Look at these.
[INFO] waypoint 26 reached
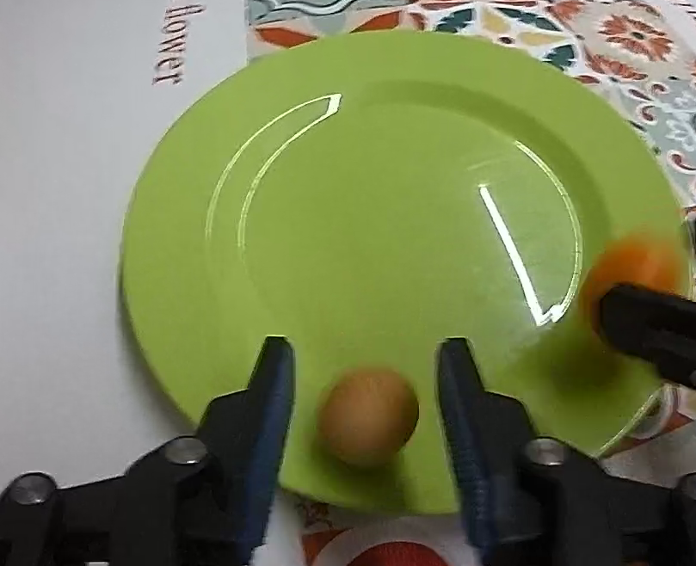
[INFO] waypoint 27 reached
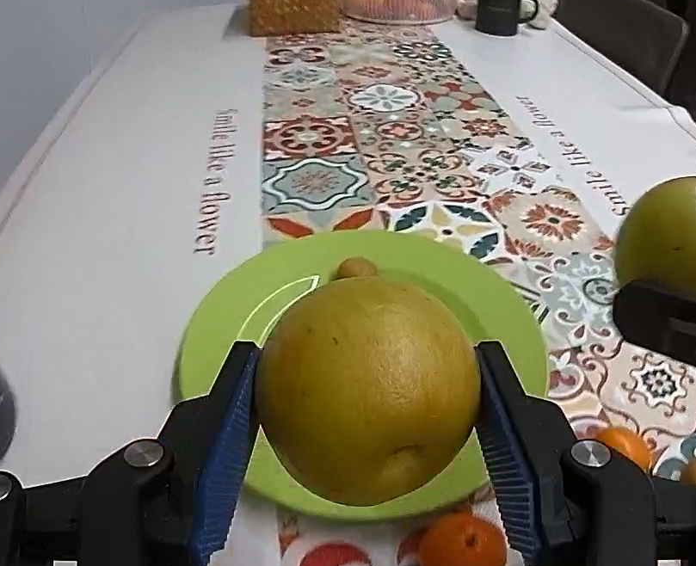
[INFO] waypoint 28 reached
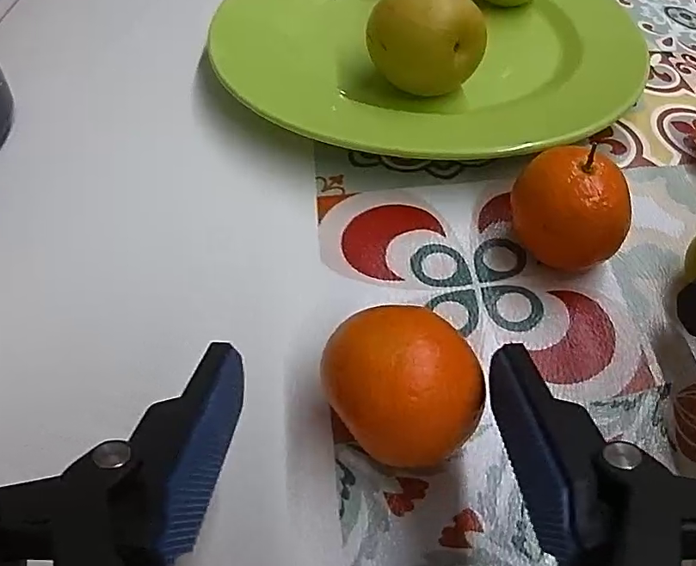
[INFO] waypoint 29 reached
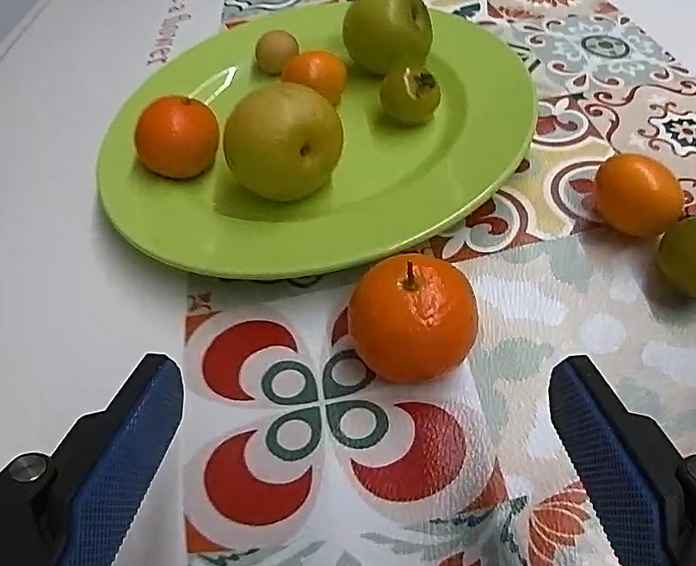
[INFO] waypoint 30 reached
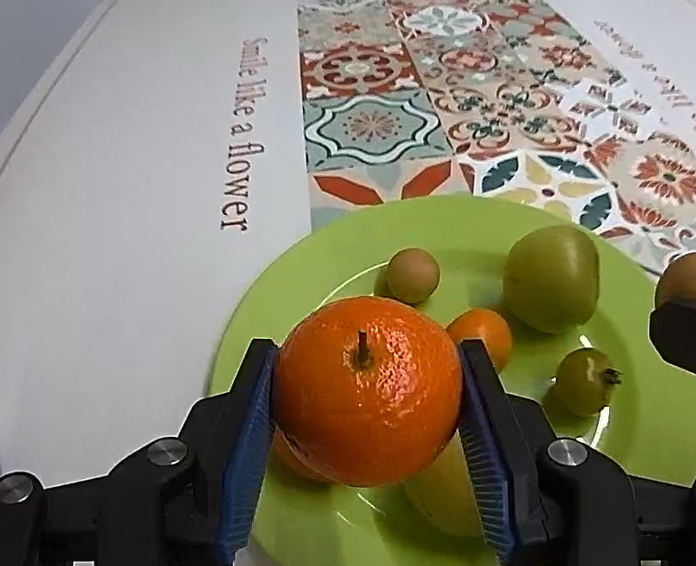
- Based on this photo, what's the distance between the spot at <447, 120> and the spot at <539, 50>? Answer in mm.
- 166 mm.
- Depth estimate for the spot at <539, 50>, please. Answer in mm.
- 450 mm.
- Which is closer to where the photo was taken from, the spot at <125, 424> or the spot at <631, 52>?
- The spot at <125, 424>.
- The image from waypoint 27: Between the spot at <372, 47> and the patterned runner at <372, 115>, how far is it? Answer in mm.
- 262 mm.
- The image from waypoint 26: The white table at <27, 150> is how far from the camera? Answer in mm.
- 249 mm.
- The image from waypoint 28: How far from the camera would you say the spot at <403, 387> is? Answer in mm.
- 114 mm.
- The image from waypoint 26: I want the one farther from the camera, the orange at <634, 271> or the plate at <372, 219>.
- The plate.
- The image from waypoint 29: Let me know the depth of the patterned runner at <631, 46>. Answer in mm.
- 280 mm.
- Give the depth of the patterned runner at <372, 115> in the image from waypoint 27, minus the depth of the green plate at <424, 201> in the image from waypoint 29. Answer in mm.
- 401 mm.
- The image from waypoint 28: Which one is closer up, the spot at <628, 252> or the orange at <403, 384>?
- The orange at <403, 384>.
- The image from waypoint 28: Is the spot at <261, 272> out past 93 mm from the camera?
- Yes.
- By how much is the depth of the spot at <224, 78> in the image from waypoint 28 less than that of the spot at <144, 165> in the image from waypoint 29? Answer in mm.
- 36 mm.
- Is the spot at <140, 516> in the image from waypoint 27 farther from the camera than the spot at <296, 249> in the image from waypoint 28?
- No.
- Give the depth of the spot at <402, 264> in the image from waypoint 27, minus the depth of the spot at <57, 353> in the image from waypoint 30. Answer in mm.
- 119 mm.
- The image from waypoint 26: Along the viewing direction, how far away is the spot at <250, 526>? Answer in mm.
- 77 mm.
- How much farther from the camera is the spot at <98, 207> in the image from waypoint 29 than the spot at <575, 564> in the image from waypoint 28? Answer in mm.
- 191 mm.
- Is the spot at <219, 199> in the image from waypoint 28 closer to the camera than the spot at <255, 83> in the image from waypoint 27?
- Yes.
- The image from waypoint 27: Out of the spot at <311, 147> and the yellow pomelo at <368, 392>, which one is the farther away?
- The spot at <311, 147>.
